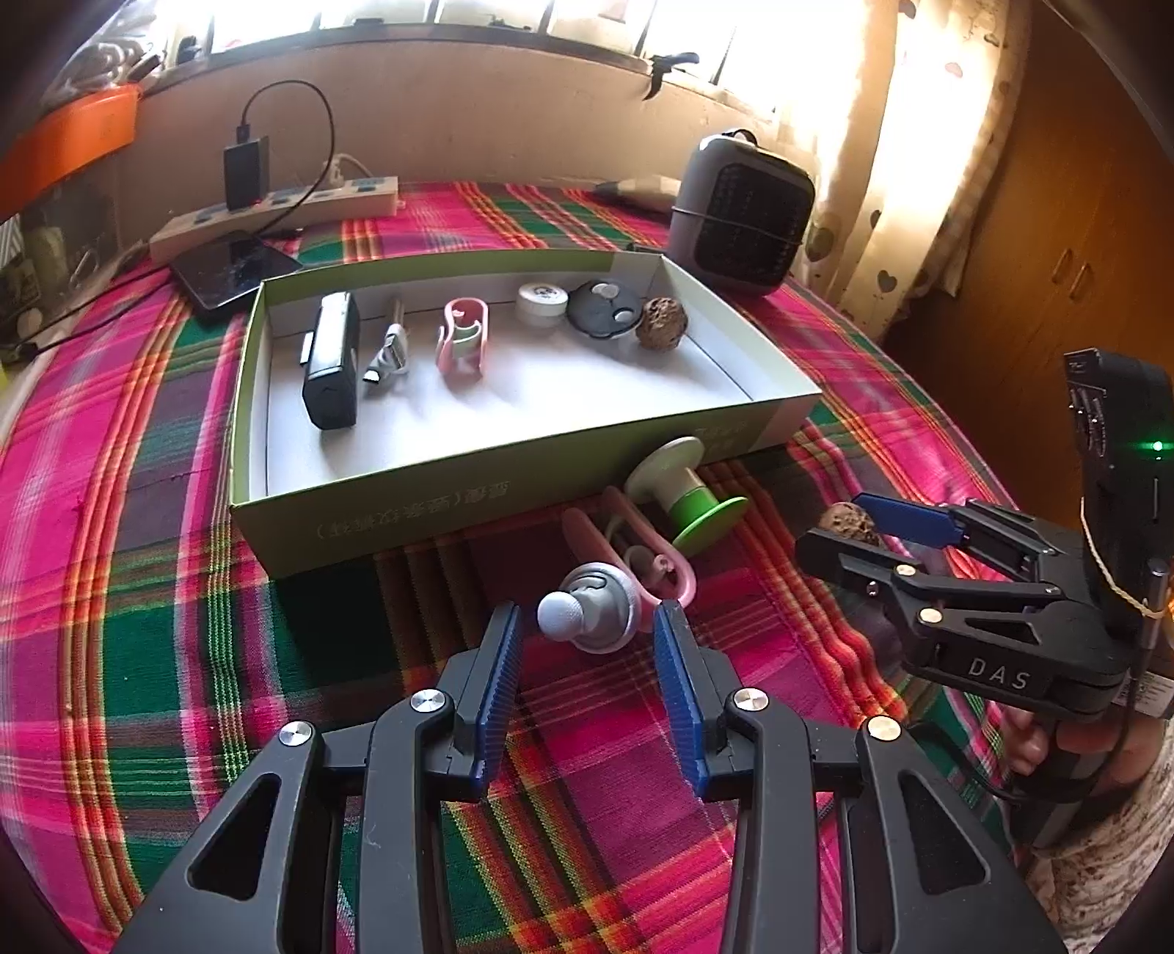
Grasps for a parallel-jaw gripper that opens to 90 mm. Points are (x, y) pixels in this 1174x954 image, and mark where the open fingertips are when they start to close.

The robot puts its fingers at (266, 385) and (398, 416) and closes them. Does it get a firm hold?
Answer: No

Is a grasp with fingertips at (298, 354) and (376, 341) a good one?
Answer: Yes

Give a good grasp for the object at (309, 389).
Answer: [[337, 438], [365, 323]]

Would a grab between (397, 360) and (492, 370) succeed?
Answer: No

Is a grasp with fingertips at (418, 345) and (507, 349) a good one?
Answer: Yes

